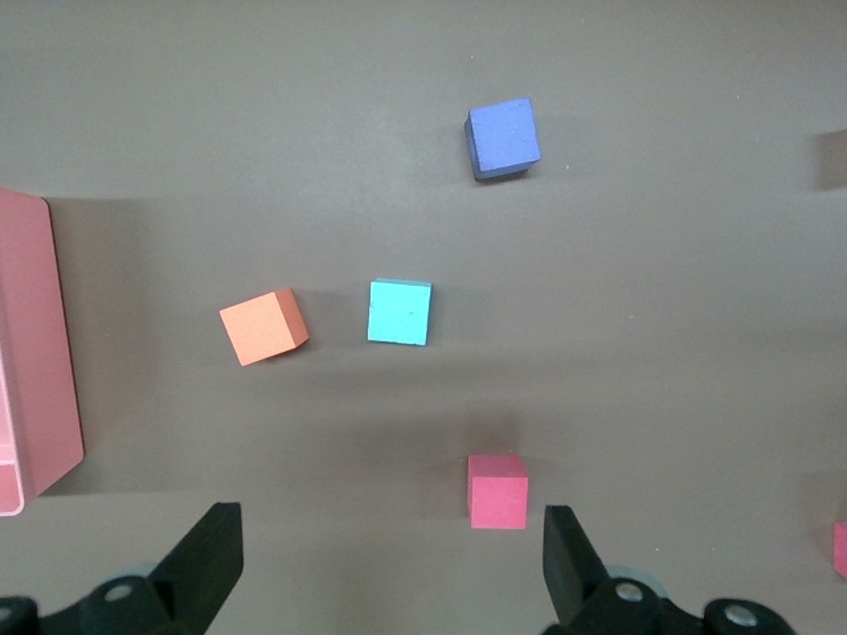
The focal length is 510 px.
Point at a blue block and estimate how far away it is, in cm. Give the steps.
Location: (504, 148)
Opposite edges: (469, 145), (535, 132)
Size in the image = √((535 - 469)² + (145 - 132)²) = 67 px
Actual size ≈ 6.3 cm
Distance from the camera = focal length × actual size / size in the image = 510 × 6.3 / 67 = 48.0 cm
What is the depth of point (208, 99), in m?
0.533
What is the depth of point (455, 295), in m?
0.566
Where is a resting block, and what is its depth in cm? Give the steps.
Location: (266, 327)
Opposite edges: (254, 298), (275, 353)
Size in the image = √((275 - 254)² + (353 - 298)²) = 59 px
Actual size ≈ 5.9 cm
Distance from the camera = focal length × actual size / size in the image = 510 × 5.9 / 59 = 51.0 cm
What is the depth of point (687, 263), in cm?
56.0
